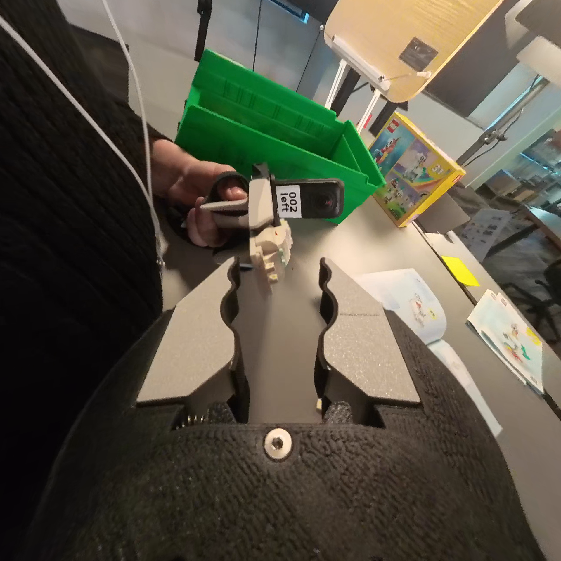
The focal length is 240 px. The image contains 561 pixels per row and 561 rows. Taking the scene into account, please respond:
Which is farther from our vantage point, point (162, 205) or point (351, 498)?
point (162, 205)

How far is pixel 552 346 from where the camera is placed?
2.09 m

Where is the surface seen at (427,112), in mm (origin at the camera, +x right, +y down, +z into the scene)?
(2098, -2400, 3371)

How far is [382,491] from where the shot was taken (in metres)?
0.04

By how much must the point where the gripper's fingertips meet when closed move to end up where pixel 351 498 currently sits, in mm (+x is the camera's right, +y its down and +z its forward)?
(13, 53, -111)

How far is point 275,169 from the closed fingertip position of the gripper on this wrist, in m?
0.22

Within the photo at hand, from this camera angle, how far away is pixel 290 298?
291 mm

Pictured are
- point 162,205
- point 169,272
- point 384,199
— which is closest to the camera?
point 169,272

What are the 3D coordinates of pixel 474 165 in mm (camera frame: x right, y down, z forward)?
(3493, -2060, 4228)

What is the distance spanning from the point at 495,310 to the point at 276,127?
0.57m

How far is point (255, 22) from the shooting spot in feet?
7.01

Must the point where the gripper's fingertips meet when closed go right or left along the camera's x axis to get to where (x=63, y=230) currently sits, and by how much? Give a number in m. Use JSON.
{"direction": "left", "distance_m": 0.087}

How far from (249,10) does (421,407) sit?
313.9 centimetres

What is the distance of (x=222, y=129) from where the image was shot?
26.8 centimetres

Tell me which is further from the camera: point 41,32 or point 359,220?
point 359,220

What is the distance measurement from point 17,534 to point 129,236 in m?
0.13

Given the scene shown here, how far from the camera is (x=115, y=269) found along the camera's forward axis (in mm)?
115

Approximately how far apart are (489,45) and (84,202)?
7.768ft

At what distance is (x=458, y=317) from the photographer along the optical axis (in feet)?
1.38

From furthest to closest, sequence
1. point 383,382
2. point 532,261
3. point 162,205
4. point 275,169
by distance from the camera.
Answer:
point 532,261
point 275,169
point 162,205
point 383,382

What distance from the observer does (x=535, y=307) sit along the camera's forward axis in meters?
2.18

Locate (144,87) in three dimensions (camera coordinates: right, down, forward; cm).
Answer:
(-24.2, -34.3, 41.9)

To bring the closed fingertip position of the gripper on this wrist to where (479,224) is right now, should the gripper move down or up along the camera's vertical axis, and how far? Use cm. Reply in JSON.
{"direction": "up", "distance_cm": 47.5}

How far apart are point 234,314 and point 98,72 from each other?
8.468 ft

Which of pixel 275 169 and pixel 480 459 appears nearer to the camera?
pixel 480 459

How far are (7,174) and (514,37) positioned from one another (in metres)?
0.89

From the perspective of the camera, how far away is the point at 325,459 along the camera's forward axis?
1.88 inches
